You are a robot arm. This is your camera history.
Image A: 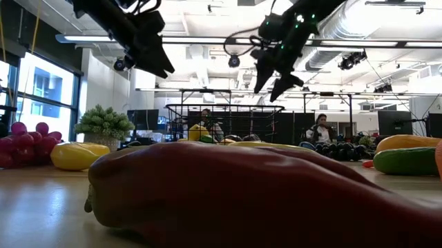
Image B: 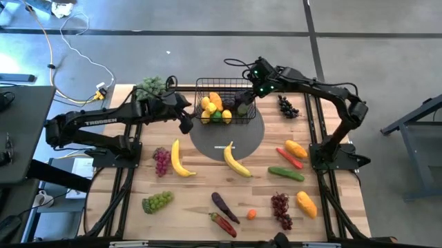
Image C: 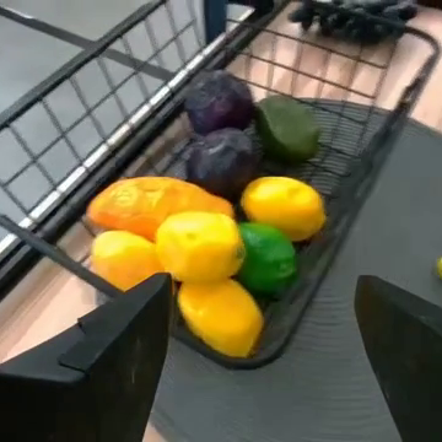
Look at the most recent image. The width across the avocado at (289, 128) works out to 6 cm.
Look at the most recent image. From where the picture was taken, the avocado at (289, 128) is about 37 cm away.
